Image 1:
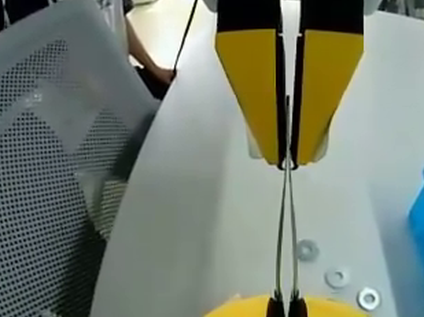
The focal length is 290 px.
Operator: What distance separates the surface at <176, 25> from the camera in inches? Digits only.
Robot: 108.7
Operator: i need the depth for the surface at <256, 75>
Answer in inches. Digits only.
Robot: 3.6
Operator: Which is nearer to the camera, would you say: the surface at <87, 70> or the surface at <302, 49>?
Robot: surface at <302, 49>
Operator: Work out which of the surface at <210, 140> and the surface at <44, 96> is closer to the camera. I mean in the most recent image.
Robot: surface at <44, 96>
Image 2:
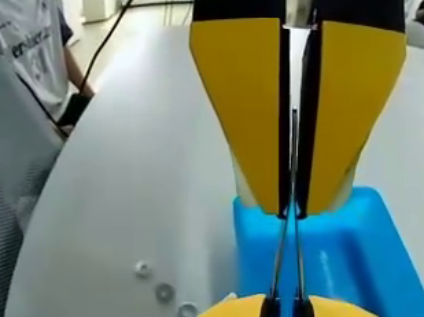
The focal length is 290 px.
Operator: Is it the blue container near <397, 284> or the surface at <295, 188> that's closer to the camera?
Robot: surface at <295, 188>
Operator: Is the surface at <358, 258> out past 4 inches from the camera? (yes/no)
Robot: Yes.
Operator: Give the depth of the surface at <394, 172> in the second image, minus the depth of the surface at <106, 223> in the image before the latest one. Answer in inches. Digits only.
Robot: 2.0
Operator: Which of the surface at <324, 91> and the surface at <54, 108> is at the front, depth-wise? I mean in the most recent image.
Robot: surface at <324, 91>
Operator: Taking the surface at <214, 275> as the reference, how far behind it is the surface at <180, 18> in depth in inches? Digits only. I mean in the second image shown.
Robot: 123.1
